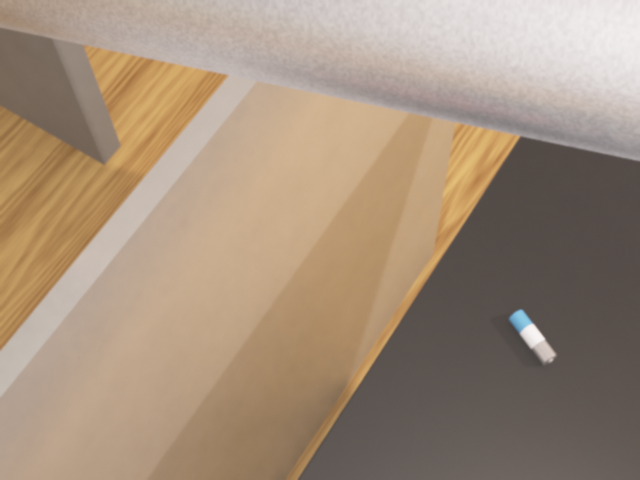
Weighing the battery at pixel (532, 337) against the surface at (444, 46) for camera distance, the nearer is the surface at (444, 46).
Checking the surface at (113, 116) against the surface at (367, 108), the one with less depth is the surface at (367, 108).
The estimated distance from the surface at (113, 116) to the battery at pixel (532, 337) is 119.7 cm.
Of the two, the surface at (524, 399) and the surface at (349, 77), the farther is the surface at (524, 399).
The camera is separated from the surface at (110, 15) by 30.6 cm.
